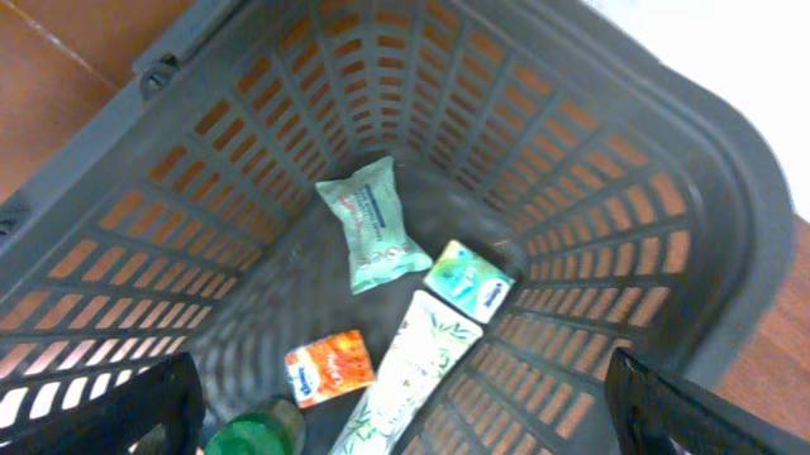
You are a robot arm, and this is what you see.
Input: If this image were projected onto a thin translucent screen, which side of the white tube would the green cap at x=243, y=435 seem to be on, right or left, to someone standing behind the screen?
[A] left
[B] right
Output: [B]
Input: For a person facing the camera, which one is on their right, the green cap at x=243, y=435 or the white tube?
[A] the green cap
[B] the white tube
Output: [A]
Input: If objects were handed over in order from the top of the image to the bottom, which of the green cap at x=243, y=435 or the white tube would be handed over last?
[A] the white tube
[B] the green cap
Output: [B]
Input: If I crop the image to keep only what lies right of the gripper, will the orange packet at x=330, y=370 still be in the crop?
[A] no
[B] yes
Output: [A]
